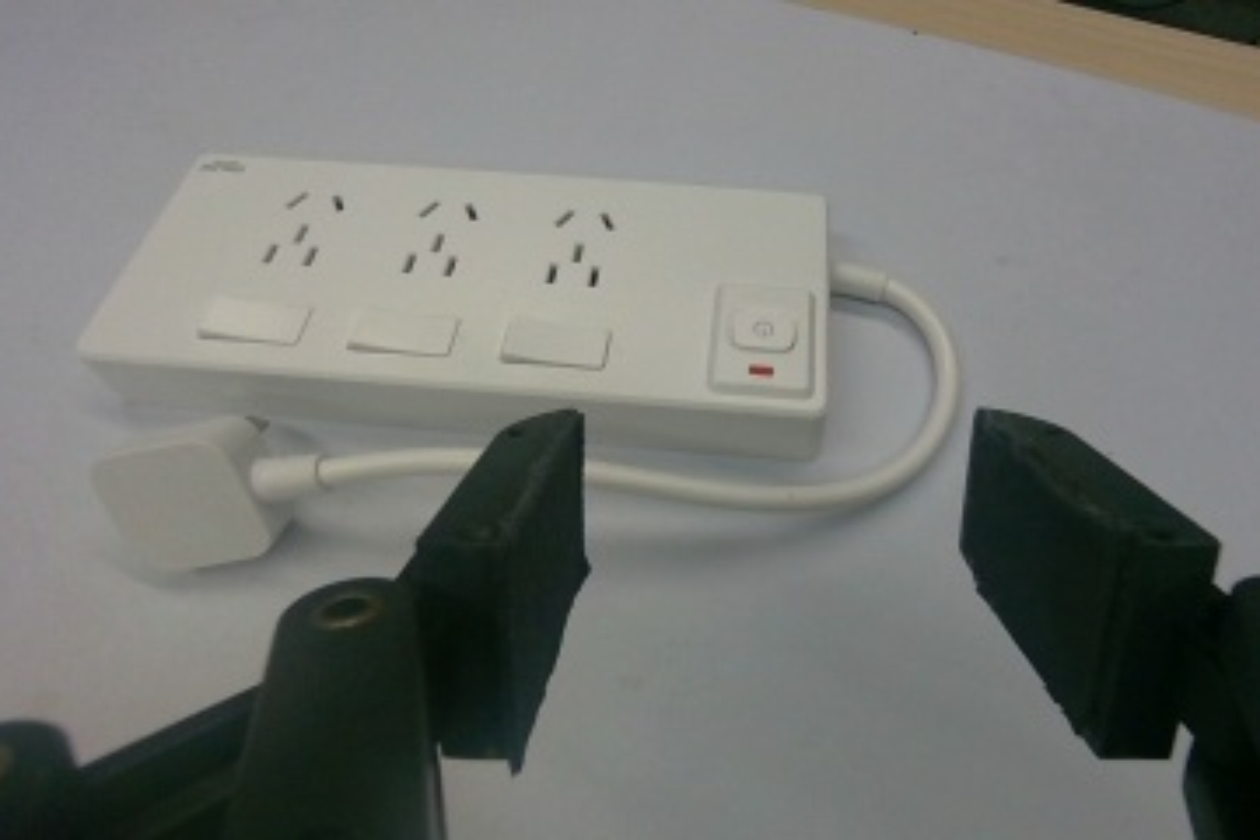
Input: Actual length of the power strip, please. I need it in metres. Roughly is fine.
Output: about 0.21 m
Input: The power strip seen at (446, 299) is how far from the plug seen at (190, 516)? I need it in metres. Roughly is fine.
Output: about 0.09 m
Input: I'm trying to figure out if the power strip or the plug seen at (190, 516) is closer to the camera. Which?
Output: the plug
